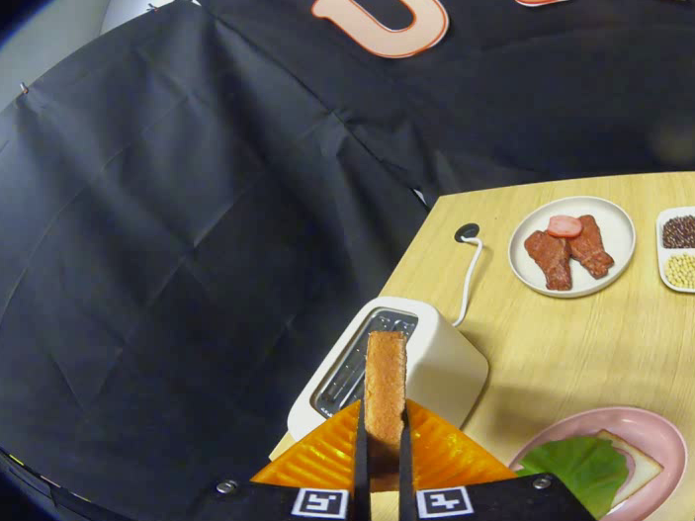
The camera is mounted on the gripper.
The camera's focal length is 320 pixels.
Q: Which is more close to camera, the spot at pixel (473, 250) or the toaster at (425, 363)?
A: the toaster at (425, 363)
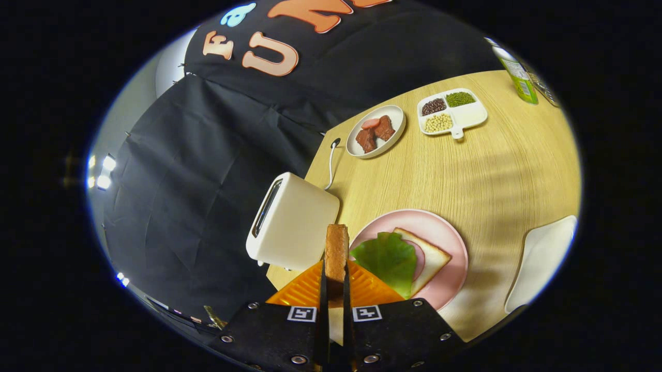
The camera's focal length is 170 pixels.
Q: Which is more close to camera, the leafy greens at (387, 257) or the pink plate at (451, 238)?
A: the pink plate
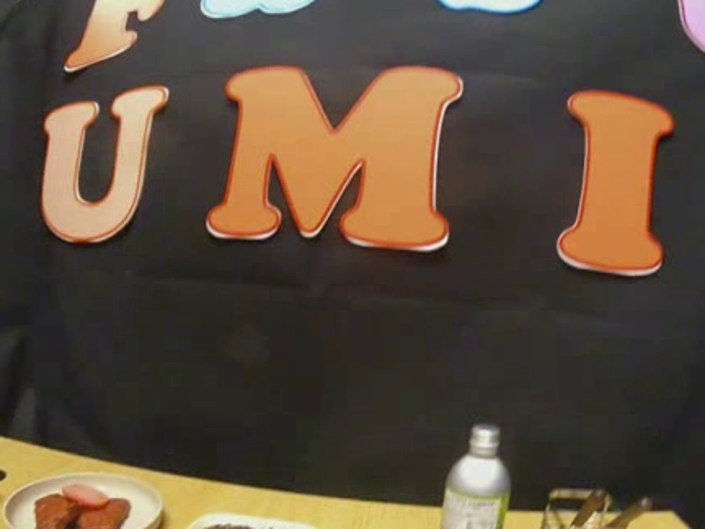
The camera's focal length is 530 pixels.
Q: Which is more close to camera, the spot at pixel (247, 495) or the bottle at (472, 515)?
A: the bottle at (472, 515)
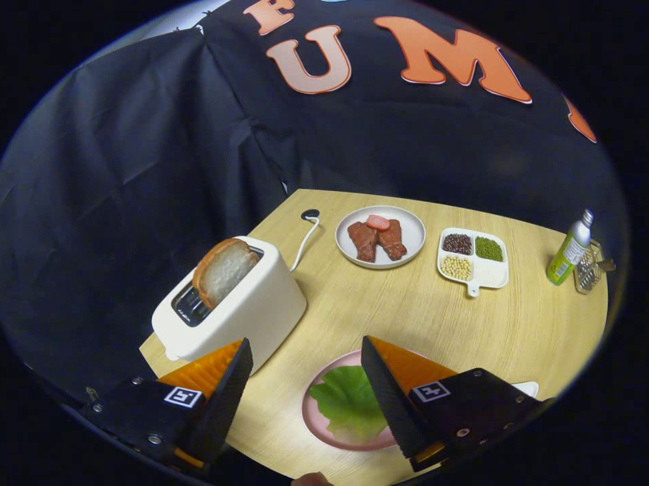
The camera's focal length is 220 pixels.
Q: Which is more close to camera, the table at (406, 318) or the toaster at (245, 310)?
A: the toaster
